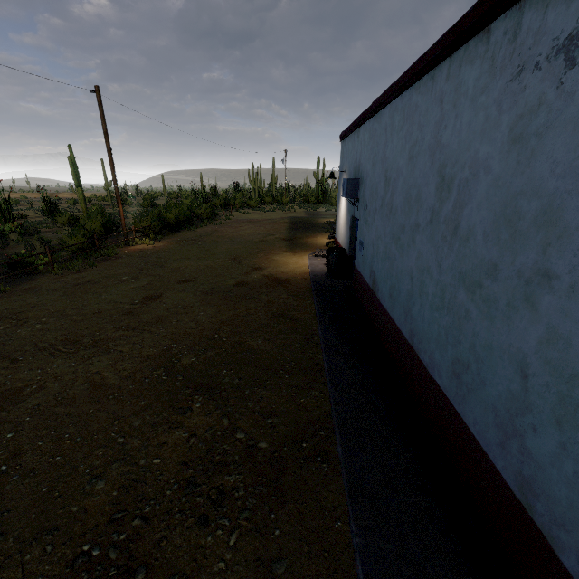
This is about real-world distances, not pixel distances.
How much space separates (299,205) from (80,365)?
4139 centimetres

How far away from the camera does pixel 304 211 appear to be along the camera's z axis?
38.0 meters

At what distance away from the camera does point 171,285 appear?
965 centimetres

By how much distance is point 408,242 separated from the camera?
4.93 m

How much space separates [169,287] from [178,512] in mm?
7355

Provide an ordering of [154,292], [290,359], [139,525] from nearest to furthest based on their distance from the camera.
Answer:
1. [139,525]
2. [290,359]
3. [154,292]

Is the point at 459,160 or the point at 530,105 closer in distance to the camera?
the point at 530,105

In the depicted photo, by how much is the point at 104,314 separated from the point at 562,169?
352 inches

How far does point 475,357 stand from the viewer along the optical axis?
3.09 meters

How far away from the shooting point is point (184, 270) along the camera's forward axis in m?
11.2

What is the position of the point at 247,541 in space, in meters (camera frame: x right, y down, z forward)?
(-0.42, 2.50, 2.87)

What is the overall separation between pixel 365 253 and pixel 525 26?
5487 millimetres

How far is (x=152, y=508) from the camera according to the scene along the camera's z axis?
313 cm

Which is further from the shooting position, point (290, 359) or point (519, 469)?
point (290, 359)

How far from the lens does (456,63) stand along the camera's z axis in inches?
139

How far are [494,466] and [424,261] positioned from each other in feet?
8.55

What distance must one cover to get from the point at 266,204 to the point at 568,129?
149 feet

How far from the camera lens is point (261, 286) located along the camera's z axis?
31.8 ft

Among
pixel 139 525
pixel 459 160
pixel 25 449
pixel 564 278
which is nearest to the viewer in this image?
pixel 564 278

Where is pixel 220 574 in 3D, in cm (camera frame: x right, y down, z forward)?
(-63, 259, 263)

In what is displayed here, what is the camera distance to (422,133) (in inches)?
174

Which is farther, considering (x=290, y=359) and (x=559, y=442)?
(x=290, y=359)

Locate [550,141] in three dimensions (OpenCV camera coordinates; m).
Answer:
(2.00, -1.13, 2.22)
